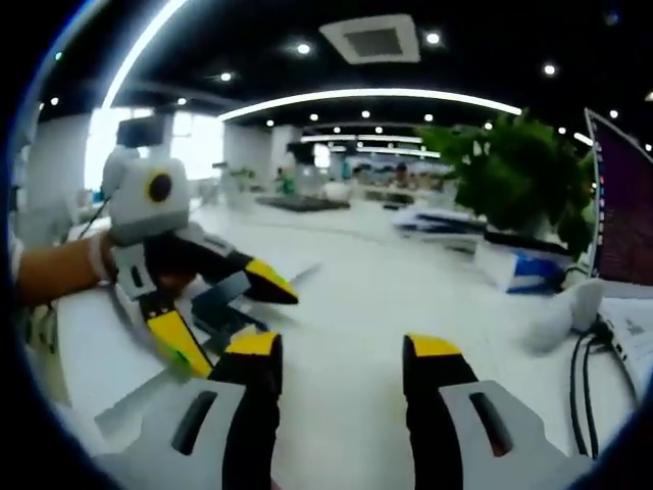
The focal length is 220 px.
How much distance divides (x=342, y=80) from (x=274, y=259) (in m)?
4.117

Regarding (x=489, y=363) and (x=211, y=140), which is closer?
(x=489, y=363)

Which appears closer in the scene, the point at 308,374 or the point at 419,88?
the point at 308,374

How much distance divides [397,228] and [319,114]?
5.493m

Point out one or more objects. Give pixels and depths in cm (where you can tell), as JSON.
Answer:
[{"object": "paper", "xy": [97, 352]}, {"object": "punch", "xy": [219, 301], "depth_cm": 11.7}, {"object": "plant", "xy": [515, 185], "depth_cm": 20.2}]

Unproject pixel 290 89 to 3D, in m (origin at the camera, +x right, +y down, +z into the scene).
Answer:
(-0.977, -3.033, 3.598)

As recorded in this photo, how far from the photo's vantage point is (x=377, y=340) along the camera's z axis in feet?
0.480

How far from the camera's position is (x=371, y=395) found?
0.098 metres

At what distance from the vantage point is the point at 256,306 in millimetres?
178

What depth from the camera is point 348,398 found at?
0.096 meters

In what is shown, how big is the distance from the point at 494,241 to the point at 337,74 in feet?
13.052

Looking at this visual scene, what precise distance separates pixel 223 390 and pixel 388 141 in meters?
5.692

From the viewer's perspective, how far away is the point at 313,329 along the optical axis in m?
0.158

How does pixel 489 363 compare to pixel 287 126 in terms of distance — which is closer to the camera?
pixel 489 363

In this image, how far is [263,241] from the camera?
1.193ft

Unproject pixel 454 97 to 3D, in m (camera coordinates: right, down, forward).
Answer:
(2.076, -2.506, 2.856)

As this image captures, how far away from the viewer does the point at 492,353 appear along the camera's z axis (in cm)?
11.7

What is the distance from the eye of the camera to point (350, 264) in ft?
0.942
